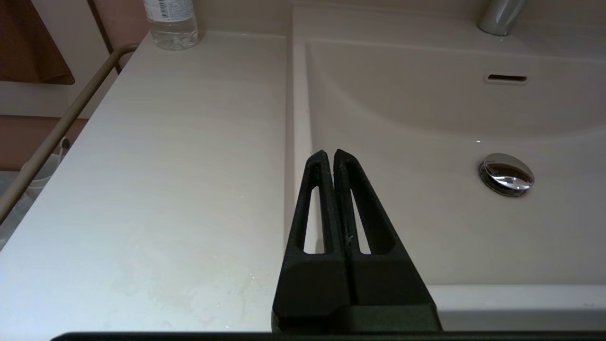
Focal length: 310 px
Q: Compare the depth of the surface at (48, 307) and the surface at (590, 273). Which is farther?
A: the surface at (590, 273)
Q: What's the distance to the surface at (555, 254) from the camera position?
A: approximately 34.6 cm
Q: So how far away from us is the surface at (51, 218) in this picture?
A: approximately 25.9 cm
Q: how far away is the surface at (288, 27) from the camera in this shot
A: approximately 47.7 cm
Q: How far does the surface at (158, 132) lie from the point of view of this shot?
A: approximately 33.6 cm
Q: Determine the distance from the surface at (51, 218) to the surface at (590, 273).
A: approximately 54.2 cm
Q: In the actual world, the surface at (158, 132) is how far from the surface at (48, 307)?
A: approximately 18.7 cm
